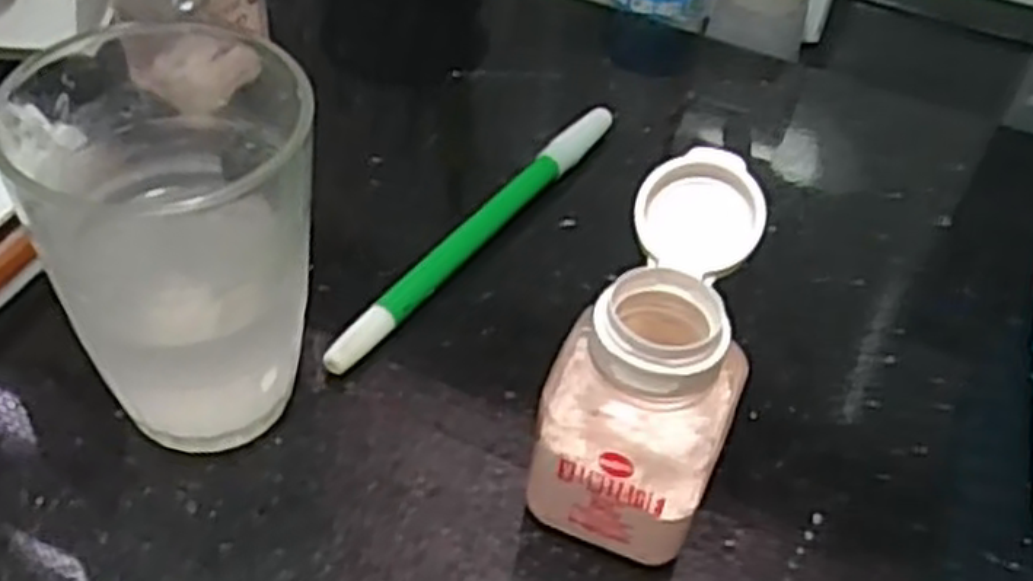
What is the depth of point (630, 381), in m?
0.23
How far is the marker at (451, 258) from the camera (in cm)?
33.2
